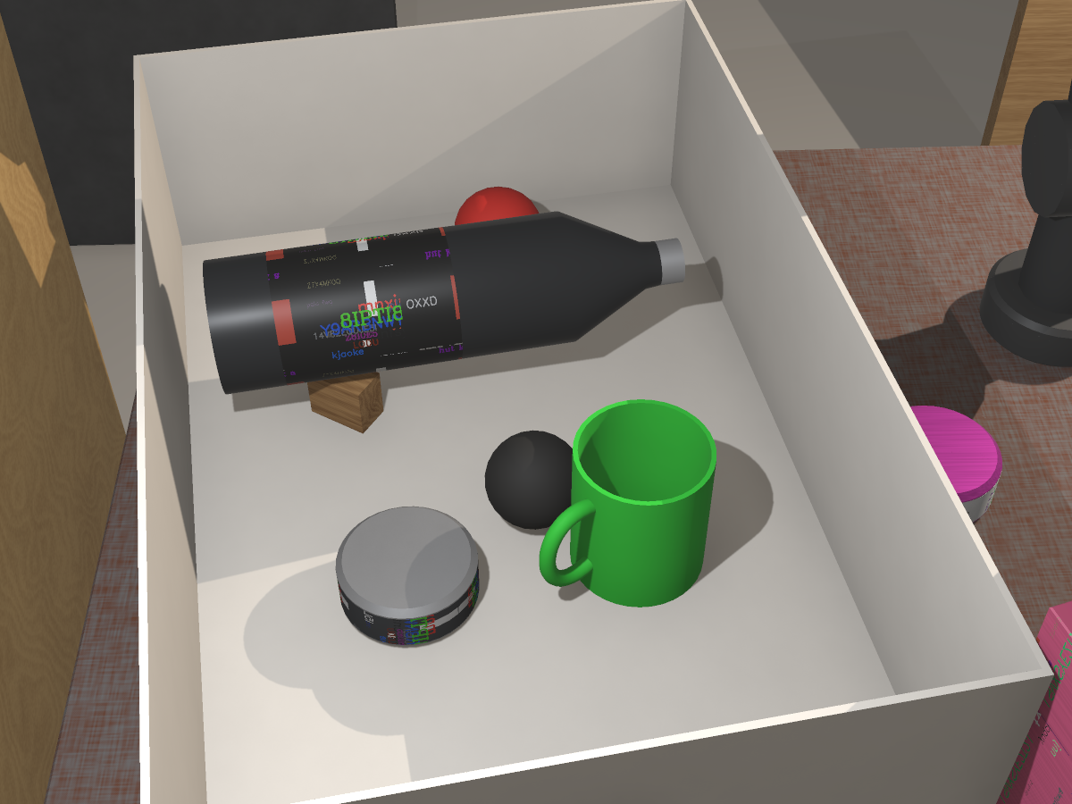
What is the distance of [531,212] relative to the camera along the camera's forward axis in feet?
3.44

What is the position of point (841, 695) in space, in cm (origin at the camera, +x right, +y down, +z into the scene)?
(17.6, 16.9, 82.8)

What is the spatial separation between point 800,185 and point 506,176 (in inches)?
9.57

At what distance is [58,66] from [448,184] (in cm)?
124.6

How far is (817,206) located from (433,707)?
21.59 inches

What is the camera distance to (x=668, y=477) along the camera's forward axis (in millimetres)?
900

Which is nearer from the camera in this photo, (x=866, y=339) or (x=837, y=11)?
(x=866, y=339)

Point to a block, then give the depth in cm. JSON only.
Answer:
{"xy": [348, 399], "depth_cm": 95.6}

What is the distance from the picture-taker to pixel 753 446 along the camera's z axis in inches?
38.01

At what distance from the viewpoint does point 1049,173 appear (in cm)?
94.0

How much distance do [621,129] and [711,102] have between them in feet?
0.37

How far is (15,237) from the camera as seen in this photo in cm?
112.4

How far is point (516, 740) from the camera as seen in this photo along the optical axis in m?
0.81

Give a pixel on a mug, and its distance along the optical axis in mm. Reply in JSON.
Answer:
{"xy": [630, 532], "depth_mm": 823}

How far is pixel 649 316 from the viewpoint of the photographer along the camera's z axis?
41.60 inches

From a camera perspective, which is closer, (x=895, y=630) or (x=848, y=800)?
(x=848, y=800)

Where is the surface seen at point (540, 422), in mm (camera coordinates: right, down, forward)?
(3, 14, 981)

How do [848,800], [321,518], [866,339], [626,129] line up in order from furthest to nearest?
[626,129], [321,518], [866,339], [848,800]

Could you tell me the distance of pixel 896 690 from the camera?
32.52 inches
